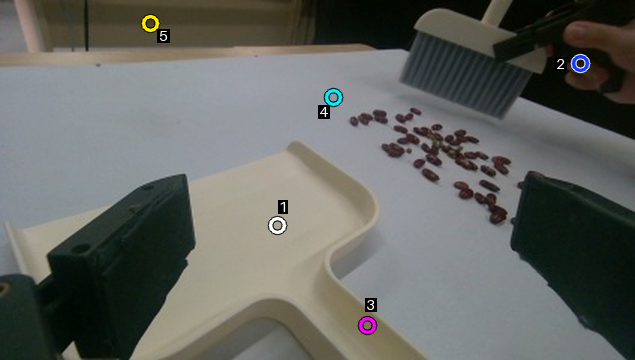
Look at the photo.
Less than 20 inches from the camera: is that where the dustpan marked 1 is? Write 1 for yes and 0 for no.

1

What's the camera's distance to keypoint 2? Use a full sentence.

In this image, the depth of keypoint 2 is roughly 14.6 inches.

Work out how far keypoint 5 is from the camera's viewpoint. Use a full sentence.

The distance from the camera to keypoint 5 is 53.6 inches.

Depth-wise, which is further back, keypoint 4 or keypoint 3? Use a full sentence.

Of the pair keypoint 4 and keypoint 3, the one farther out is keypoint 4.

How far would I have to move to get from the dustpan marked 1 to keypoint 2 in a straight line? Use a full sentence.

distance from the dustpan marked 1 to keypoint 2 is roughly 15.9 inches

